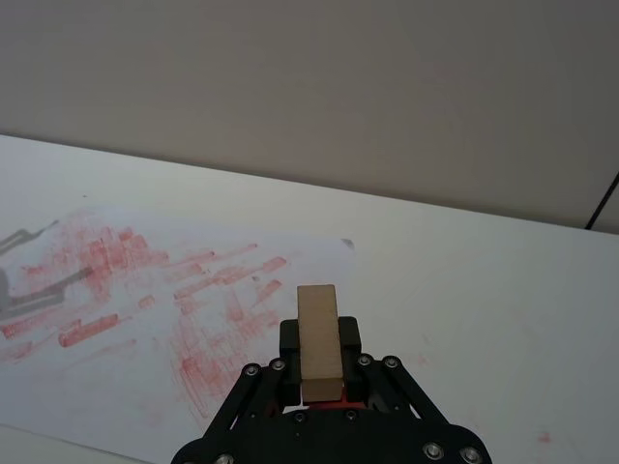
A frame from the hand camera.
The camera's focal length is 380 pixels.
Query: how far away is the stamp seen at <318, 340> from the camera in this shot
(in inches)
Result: 6.2
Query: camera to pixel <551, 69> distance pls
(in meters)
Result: 0.277
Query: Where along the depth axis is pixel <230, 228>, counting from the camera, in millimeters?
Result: 366
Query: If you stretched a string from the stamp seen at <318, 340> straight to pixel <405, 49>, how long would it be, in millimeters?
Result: 252
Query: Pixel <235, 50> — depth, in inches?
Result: 13.9
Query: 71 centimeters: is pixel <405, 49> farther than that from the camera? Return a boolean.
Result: false
